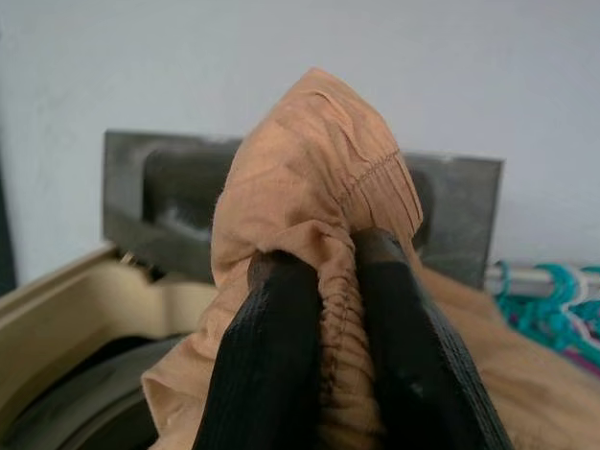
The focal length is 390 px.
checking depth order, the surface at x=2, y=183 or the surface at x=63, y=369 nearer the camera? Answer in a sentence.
The surface at x=63, y=369 is nearer.
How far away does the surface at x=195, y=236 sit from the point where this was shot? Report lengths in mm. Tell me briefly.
Roughly 430 millimeters from the viewpoint.
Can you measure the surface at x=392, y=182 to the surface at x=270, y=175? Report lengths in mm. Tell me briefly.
Close to 35 millimeters.
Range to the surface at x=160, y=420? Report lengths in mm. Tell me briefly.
103 millimeters from the camera.
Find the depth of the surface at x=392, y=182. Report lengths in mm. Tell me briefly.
Close to 107 millimeters.
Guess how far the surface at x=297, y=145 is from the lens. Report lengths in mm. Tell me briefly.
Maybe 99 millimeters.
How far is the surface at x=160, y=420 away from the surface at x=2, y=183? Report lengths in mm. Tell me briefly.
Looks like 823 millimeters.
